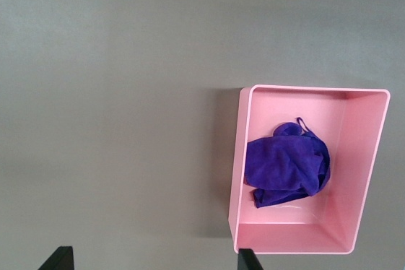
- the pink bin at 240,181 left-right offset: Right: 132 mm
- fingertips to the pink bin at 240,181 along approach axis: 353 mm
